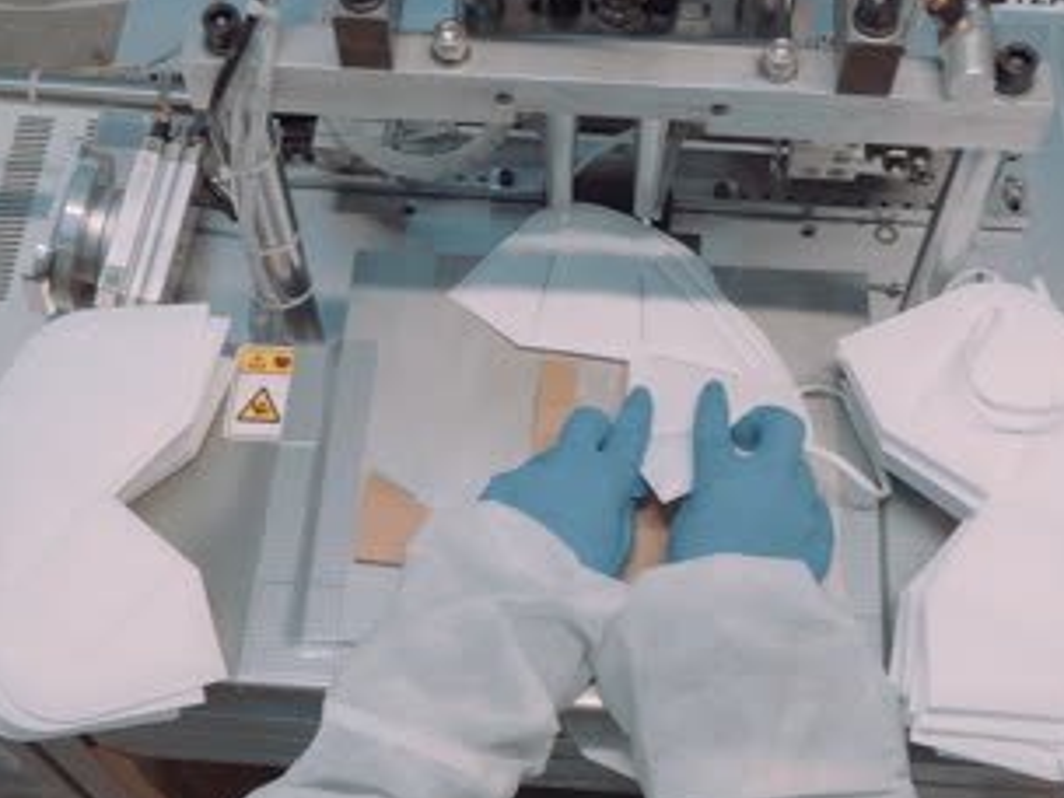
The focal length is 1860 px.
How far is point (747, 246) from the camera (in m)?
0.998
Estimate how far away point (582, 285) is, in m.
0.959
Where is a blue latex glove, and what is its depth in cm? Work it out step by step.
Pixel: (750, 491)
Opposite edges: (705, 390), (817, 579)
Span in pixels = sqrt((817 - 705)^2 + (579 - 390)^2) = 220 px
Physical span: about 10.2 cm
Depth = focal length * physical span / span in pixels = 1860 * 10.2 / 220 = 86.2 cm
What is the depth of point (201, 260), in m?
1.007
